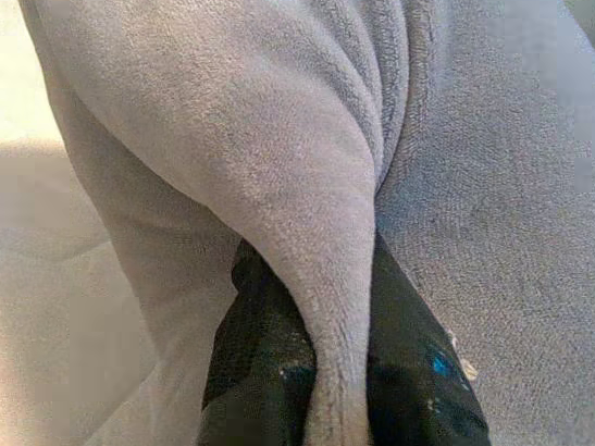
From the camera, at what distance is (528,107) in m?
0.103

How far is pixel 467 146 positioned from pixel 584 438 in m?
0.063

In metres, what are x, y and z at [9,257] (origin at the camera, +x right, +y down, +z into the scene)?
(-0.171, 0.020, 0.257)

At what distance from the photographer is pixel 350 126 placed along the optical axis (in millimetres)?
75

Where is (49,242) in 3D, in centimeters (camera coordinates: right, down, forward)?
(-15.7, 1.2, 27.5)

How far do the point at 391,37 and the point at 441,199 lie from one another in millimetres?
36

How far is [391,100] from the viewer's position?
0.305ft

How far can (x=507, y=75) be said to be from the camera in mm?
102

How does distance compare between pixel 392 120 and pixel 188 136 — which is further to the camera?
pixel 392 120

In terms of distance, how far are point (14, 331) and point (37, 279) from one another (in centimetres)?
3.5

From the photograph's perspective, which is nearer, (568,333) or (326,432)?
(326,432)

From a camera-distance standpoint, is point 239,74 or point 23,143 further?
point 23,143

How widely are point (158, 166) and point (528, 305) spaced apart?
0.260 feet

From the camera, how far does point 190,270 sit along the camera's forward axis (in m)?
0.135

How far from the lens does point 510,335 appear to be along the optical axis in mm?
90

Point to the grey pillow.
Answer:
(290, 134)

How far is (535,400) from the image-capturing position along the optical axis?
8.8cm

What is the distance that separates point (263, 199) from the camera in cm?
6.3
